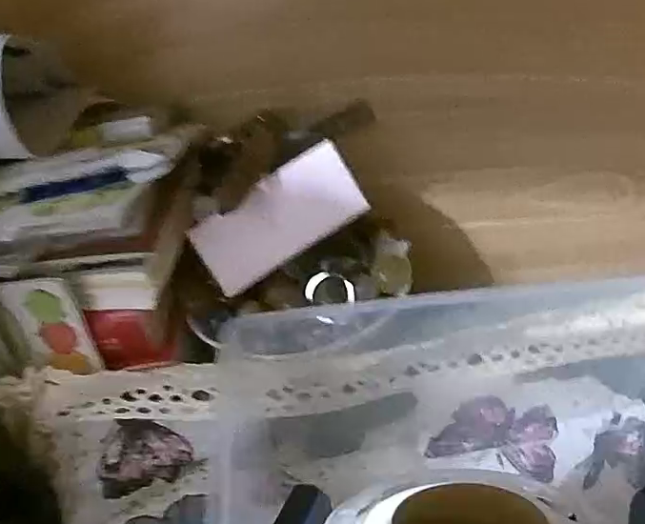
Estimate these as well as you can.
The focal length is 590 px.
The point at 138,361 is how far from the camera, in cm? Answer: approximately 23.1 centimetres
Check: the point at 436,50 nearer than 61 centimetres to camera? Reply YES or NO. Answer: YES
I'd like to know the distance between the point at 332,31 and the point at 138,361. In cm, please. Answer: approximately 17.3 centimetres
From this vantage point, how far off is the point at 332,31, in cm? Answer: approximately 27.2 centimetres
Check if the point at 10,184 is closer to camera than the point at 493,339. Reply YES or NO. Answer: YES
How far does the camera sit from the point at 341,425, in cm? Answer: approximately 24.4 centimetres
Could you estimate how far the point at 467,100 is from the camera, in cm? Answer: approximately 29.0 centimetres
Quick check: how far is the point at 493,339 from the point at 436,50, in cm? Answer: approximately 14.6 centimetres
